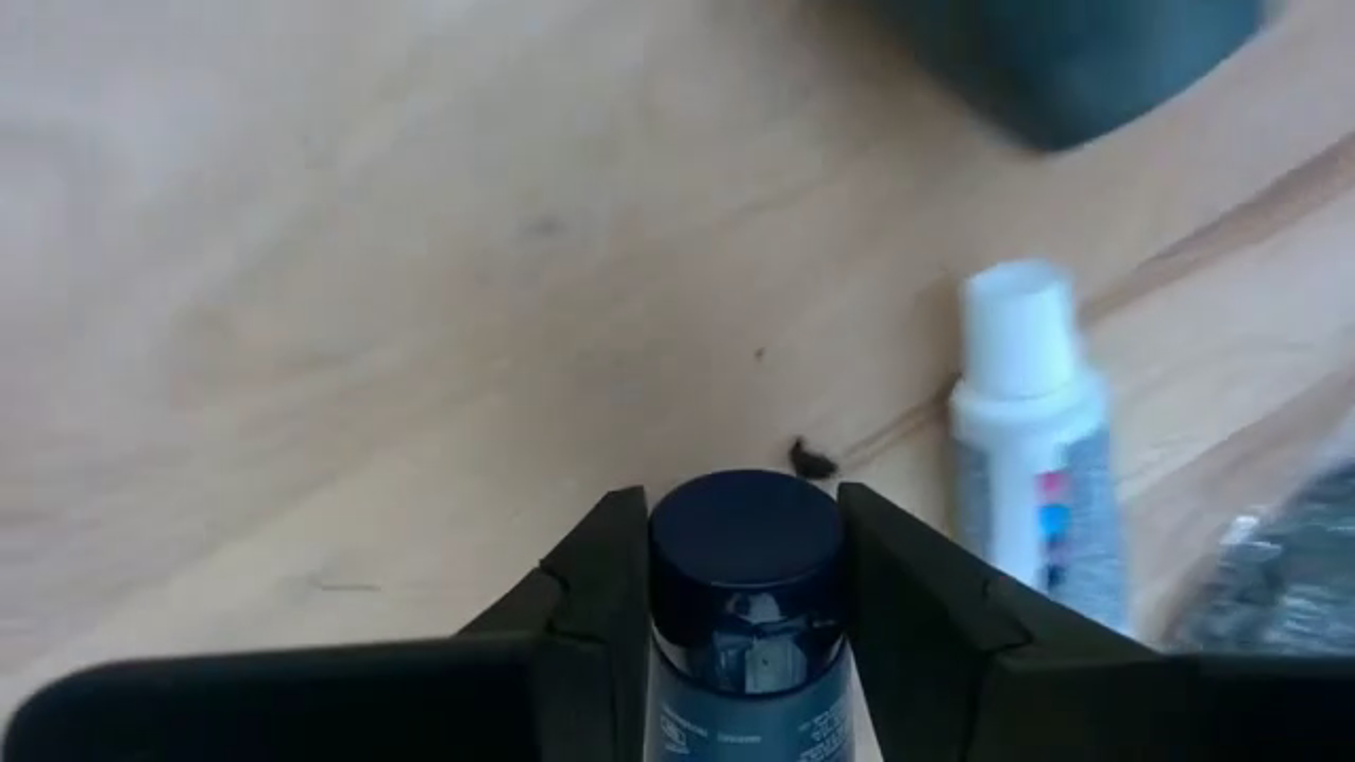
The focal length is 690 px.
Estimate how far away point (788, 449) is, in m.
0.126
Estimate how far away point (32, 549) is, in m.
0.108
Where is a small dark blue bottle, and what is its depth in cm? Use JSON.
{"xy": [750, 669], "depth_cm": 8.3}
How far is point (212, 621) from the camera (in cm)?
11.6
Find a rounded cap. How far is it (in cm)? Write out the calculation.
Position in the image: (1023, 346)
Endpoints: (1023, 261), (1023, 396)
Apparent span = 396 − 261 = 135 px
Physical span ≈ 2.3 cm
Depth = focal length × physical span / apparent span = 690 × 2.3 / 135 = 11.8 cm
